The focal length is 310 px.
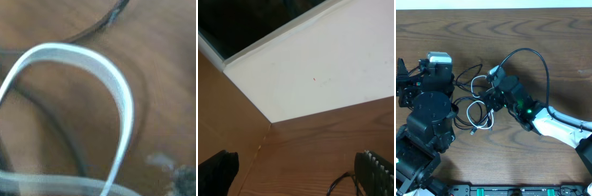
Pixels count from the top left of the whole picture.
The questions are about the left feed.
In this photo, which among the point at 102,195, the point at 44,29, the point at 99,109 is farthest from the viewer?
the point at 44,29

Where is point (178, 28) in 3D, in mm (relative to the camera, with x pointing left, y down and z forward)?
(-53, -48, 225)

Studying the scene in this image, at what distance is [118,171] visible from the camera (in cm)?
18.2

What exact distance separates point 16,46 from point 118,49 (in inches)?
2.80

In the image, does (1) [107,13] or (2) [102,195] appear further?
(1) [107,13]

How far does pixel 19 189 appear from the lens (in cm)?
17.4

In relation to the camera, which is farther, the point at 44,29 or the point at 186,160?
the point at 44,29

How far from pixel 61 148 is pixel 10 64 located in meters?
0.070

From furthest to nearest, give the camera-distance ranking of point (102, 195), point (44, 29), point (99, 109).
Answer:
point (44, 29)
point (99, 109)
point (102, 195)

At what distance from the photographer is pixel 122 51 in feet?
0.710

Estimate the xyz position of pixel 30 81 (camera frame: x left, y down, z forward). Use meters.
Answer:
(0.045, -0.011, 0.204)

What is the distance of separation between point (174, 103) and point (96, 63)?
5.4 cm

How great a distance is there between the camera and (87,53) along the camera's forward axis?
21.4 cm

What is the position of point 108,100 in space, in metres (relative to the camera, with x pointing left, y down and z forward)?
(-0.006, 0.001, 0.200)

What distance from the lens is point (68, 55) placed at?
0.213 m

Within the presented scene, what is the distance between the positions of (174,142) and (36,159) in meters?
0.080

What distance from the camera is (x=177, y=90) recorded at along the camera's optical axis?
0.205 metres

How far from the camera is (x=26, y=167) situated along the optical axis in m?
0.180

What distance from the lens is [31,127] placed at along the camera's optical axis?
19.0cm

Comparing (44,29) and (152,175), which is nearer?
(152,175)

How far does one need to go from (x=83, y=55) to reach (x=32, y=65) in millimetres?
35

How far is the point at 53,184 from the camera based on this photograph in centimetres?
17.7

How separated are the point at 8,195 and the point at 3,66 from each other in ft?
0.287
